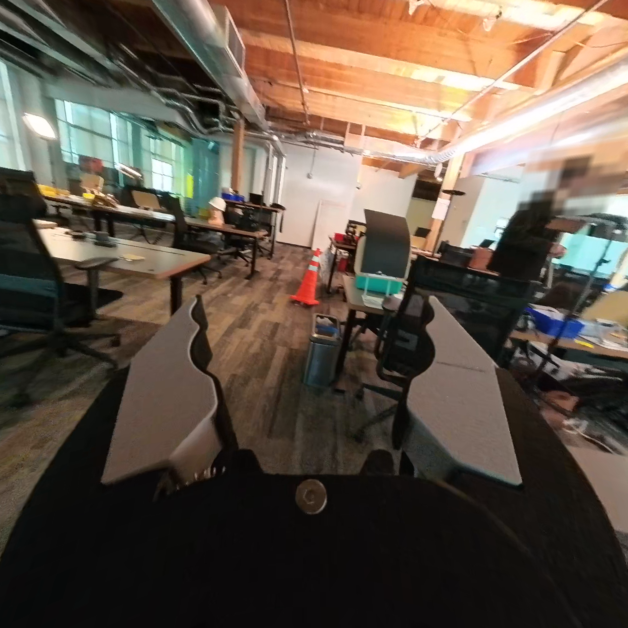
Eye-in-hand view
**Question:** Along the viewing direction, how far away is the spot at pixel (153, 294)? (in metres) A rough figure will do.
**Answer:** 2.9 m

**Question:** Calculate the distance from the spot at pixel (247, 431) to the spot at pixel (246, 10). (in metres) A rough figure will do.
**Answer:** 4.7 m

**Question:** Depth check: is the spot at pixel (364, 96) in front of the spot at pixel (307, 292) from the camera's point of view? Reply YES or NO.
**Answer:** NO

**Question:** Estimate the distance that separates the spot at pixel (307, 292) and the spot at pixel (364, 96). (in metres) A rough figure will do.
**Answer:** 3.7 m

